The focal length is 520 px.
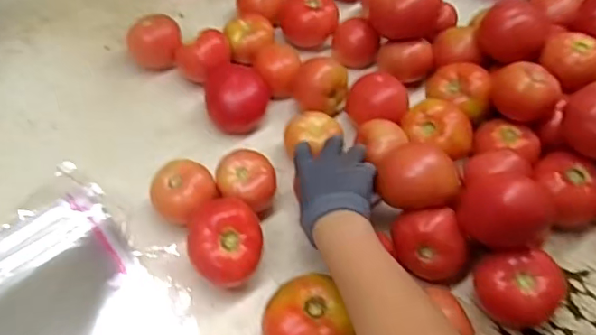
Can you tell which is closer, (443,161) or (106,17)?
(443,161)

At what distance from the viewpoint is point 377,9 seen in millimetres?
742

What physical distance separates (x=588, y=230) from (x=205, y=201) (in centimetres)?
47.3

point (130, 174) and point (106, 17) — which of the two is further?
point (106, 17)

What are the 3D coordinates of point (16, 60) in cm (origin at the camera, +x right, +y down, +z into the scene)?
(-42.8, -16.3, 75.1)

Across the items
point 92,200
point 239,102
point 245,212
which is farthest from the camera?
point 239,102

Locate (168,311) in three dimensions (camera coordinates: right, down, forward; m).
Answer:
(-0.143, 0.160, 0.563)

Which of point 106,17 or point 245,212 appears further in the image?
point 106,17

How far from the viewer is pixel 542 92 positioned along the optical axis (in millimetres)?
652

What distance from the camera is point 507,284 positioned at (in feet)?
1.870

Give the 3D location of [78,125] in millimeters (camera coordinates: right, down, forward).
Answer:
(-305, -58, 693)

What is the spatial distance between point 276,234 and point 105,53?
399mm

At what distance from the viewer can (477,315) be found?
0.606 metres

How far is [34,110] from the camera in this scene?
0.704 meters

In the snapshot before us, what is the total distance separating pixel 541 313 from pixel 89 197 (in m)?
0.523

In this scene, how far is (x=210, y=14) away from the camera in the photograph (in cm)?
86.4

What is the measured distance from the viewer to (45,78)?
736 millimetres

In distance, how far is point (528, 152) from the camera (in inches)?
26.65

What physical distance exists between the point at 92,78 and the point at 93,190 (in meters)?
0.200

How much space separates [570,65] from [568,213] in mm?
189

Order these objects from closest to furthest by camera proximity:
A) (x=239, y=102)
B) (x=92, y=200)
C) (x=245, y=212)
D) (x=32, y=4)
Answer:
(x=245, y=212), (x=92, y=200), (x=239, y=102), (x=32, y=4)

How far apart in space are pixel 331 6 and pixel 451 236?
0.396 metres

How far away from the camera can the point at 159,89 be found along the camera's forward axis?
73.3cm
